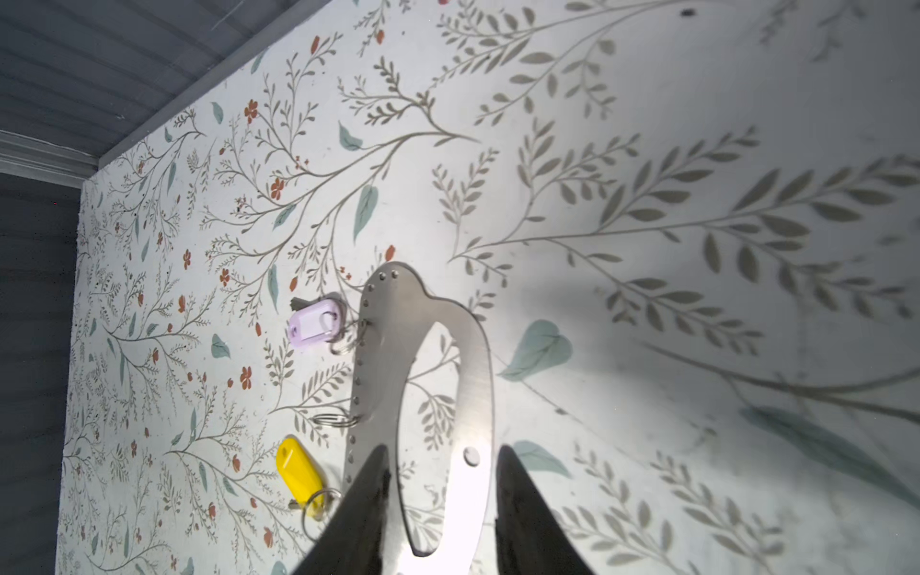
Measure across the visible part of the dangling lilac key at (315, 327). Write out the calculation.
True size ≈ 2.3 cm
Opposite edges: (310, 306), (320, 342)
Size in the image = √((320 - 310)² + (342 - 306)²) = 37 px
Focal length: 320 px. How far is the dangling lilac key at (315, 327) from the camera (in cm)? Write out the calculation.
Distance from the camera = focal length × true size / size in the image = 320 × 2.3 / 37 = 19.9 cm
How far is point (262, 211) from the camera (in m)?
0.239
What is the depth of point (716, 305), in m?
0.102
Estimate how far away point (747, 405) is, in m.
0.097
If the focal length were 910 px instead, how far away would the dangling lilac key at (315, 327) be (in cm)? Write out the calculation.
Distance from the camera = focal length × true size / size in the image = 910 × 2.3 / 37 = 56.6 cm
